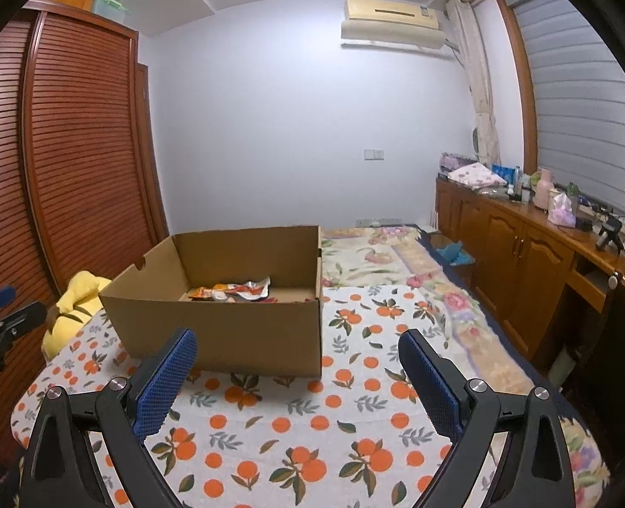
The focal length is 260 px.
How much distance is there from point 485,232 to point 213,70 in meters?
2.442

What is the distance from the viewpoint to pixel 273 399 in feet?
0.887

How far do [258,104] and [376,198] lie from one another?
1.295 meters

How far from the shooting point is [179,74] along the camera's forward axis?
1661 millimetres

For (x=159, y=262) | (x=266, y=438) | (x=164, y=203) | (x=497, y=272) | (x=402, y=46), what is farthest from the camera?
(x=164, y=203)

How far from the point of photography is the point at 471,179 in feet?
5.029

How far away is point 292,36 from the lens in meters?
1.589

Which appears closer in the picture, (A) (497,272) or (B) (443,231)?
(A) (497,272)

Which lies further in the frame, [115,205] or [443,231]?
[443,231]

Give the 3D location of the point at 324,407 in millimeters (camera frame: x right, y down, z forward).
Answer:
(16, 175, 258)

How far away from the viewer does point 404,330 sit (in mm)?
371

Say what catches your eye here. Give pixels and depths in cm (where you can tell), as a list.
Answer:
- open cardboard box (237, 336): 27.2 cm
- floral quilt (388, 255): 124.9 cm
- orange-print sheet (304, 440): 21.9 cm
- wooden cabinet (510, 265): 116.3 cm
- yellow plush toy (73, 302)

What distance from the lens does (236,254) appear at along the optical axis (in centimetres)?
48.7

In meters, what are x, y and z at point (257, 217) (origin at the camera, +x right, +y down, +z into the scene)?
(-0.488, -0.325, 2.255)

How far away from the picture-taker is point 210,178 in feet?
6.851

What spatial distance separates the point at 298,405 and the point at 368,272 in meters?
0.885

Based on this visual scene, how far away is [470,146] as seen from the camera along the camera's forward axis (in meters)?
1.940

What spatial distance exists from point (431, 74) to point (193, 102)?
6.896ft
